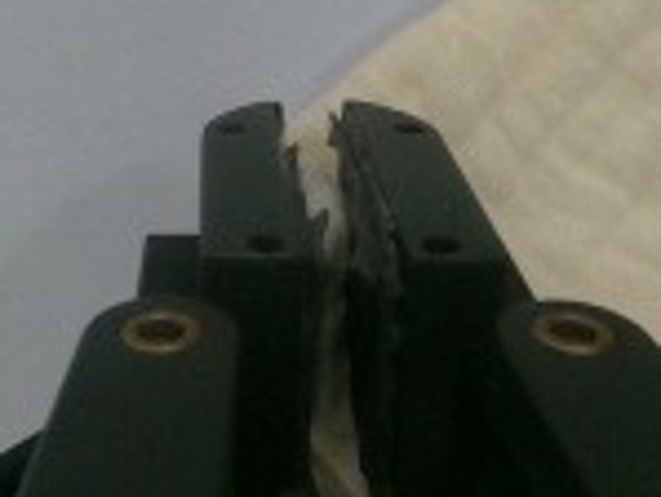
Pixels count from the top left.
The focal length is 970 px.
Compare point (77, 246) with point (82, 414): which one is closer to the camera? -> Point (82, 414)
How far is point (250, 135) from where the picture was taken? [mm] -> 98mm
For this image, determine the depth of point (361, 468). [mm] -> 90mm
